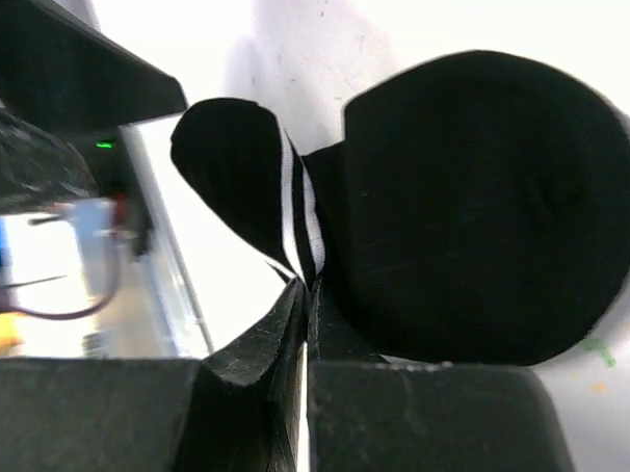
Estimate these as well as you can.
I need to know if point x=623, y=97 is closer than 5cm to the camera.
no
Please estimate how far point x=97, y=390 lies from point x=353, y=289. In centimeters, please. Roughly is fine.
About 10cm apart.
Please tell me the depth of point x=137, y=413 as seen from the camera. In centimeters, please. Roughly is fine.
Looks like 3cm.
Along the viewing direction, how far away is point x=33, y=24 in centimeters? Roughly is fine.
The depth is 15cm.
